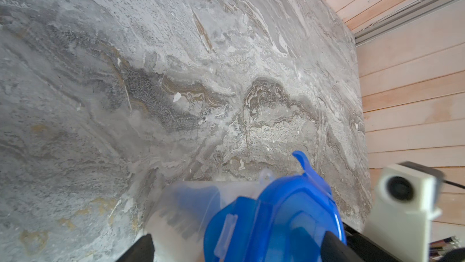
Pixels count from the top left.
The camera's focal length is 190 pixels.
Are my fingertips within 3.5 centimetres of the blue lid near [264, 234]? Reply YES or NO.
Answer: YES
